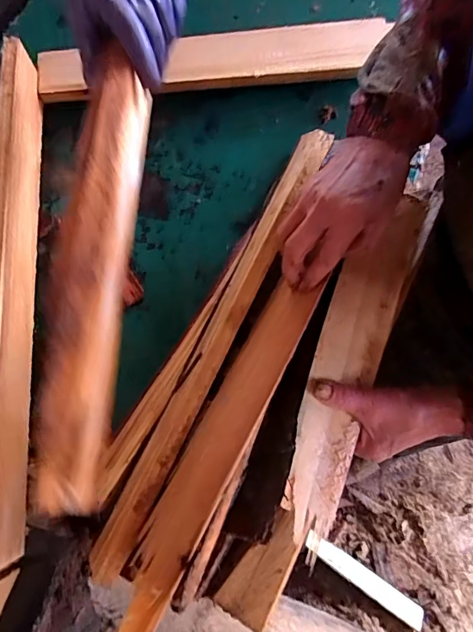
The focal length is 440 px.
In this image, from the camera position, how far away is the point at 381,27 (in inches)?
23.60

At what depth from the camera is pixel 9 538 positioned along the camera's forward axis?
16.48 inches

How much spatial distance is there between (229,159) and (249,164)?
1.16 inches

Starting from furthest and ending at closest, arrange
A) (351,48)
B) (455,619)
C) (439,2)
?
(455,619) → (351,48) → (439,2)

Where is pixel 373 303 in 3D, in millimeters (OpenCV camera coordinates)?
(144, -13, 458)

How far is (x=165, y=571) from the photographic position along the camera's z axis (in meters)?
0.365

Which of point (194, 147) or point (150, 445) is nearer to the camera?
point (150, 445)

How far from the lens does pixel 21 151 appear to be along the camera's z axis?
52.8 cm

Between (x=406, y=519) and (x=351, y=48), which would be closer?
(x=351, y=48)

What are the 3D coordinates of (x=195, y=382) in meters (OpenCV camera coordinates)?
(-0.041, 0.067, 0.439)

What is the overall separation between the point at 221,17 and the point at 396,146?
0.460m

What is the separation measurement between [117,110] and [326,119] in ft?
1.182

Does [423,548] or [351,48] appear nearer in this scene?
[351,48]

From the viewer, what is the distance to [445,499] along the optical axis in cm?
117.6

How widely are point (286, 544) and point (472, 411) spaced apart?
0.207m

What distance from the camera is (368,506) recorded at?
1.182 metres

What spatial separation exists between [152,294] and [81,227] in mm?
244

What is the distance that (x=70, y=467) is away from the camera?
0.258 meters

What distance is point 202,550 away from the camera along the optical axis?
37.2 cm

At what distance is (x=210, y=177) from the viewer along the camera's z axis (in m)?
0.592

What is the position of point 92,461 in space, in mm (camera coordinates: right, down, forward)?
(-89, 90, 270)

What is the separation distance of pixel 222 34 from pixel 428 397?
1.859ft

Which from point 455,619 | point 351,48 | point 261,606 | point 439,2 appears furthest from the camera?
point 455,619
